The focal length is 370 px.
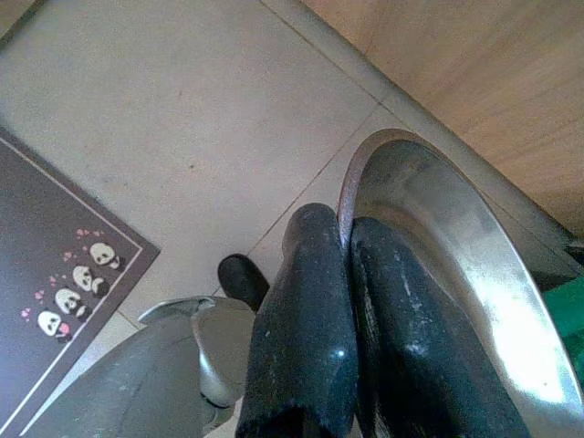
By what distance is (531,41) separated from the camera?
14.44 inches

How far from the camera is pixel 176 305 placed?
0.362 m

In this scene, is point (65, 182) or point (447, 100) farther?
point (65, 182)

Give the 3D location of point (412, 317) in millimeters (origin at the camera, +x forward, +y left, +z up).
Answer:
(61, -20, -17)

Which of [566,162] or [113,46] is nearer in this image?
[566,162]

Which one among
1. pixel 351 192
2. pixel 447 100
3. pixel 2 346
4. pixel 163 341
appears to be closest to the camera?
pixel 351 192

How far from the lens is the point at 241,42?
64.4 centimetres

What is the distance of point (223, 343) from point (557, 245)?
621mm

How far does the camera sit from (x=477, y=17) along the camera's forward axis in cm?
39.4

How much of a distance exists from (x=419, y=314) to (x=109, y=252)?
2.172 feet

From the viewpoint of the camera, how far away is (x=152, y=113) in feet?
2.103

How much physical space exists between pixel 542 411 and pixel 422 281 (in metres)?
0.177

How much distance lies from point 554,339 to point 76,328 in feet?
2.221

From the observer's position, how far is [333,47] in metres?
0.644

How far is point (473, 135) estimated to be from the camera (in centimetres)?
57.3

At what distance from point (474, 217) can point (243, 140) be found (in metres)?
0.497

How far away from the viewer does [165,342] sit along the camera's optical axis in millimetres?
248

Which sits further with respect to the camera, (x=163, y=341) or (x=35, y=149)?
(x=35, y=149)

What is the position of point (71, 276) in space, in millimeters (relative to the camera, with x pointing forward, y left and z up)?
(627, 378, -107)

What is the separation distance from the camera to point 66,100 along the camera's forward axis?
0.640 metres

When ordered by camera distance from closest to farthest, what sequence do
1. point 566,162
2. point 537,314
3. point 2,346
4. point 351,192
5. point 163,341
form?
1. point 351,192
2. point 537,314
3. point 163,341
4. point 566,162
5. point 2,346

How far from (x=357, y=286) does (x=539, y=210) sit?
70.3cm

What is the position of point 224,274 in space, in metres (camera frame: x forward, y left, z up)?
(0.624, 0.117, -0.101)
